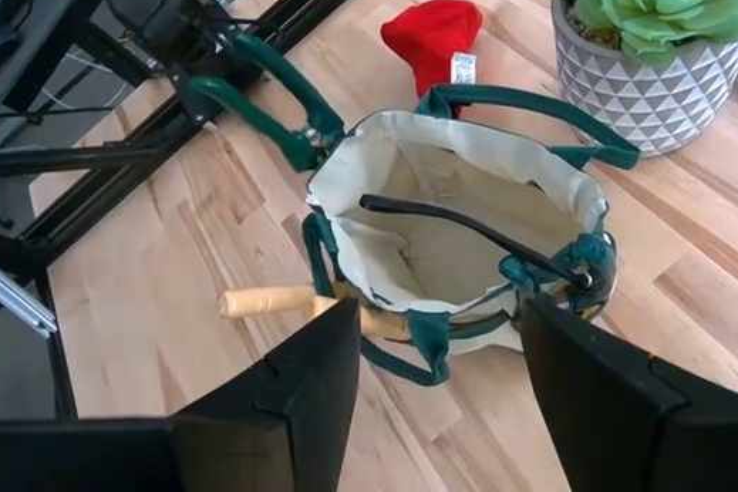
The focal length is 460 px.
In the camera picture, the jaws need to travel toward the red glove at (431,37) by going up.
The distance from the fingertips to the wooden handle at (276,300) is 7.6 inches.
Looking down the gripper's axis, the fingertips are behind the red glove at (431,37) by 15.4 inches.
